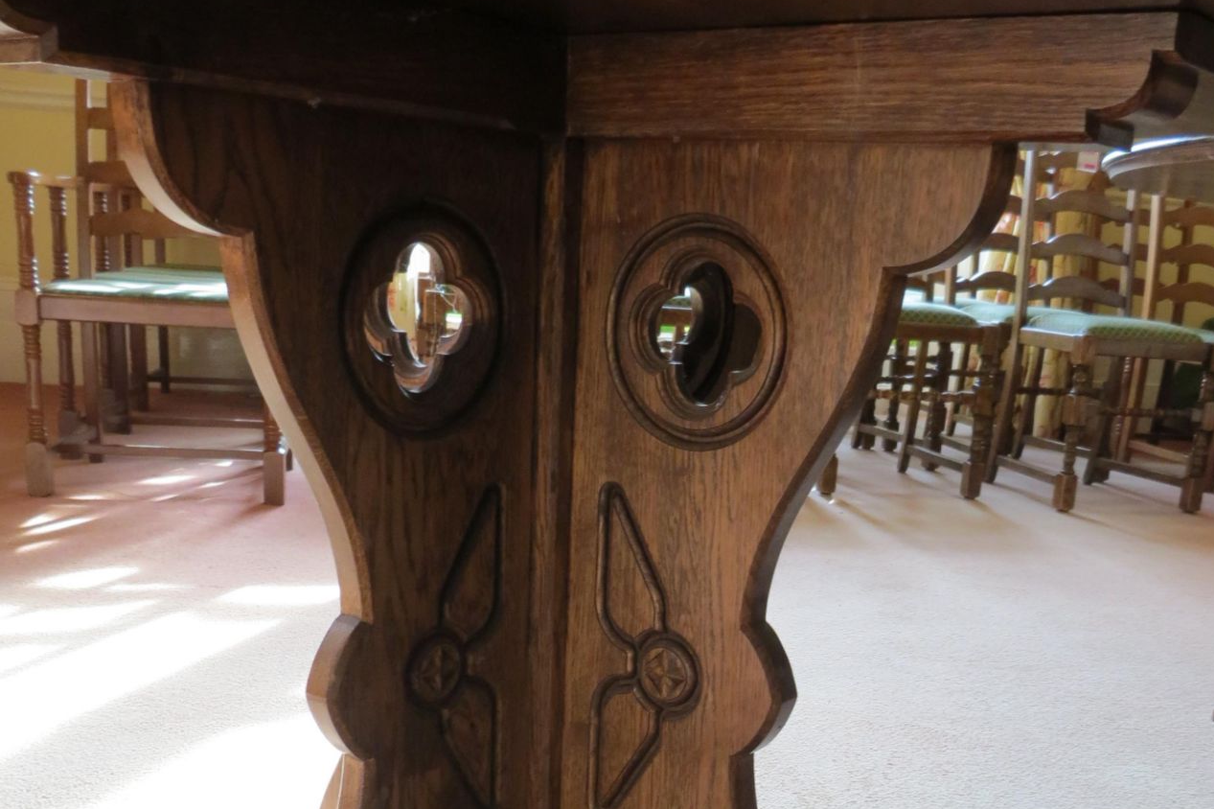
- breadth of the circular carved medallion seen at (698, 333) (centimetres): 12.2
